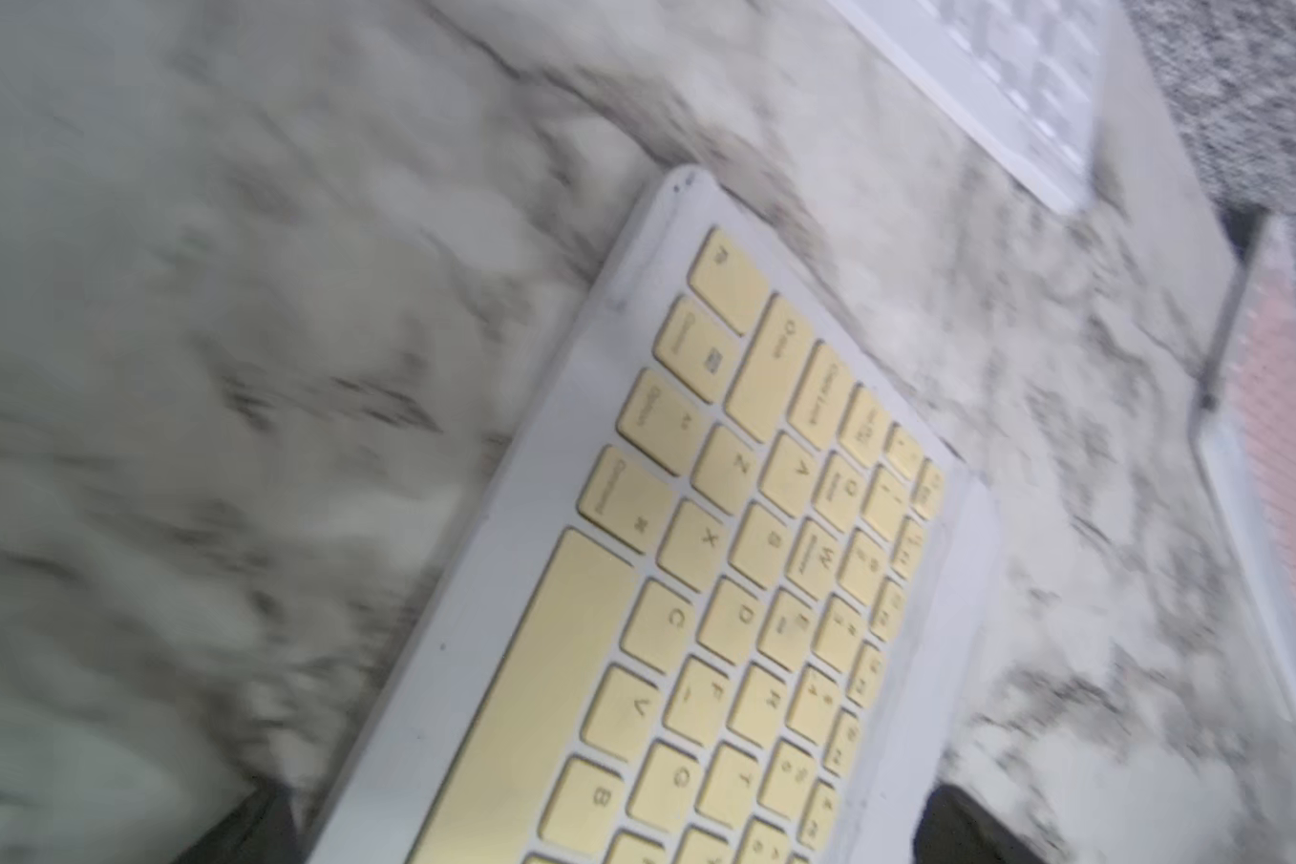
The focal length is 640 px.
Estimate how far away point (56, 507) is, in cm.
7.4
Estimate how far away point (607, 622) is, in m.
0.108
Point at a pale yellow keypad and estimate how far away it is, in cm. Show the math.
Position in the image: (697, 347)
Endpoints: (665, 321), (730, 377)
Size in pixels = sqrt((730 - 665)^2 + (377 - 321)^2) = 86 px
Real size ≈ 1.7 cm
Distance from the camera = focal length * real size / size in pixels = 640 * 1.7 / 86 = 12.7 cm
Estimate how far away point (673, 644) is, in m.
0.114
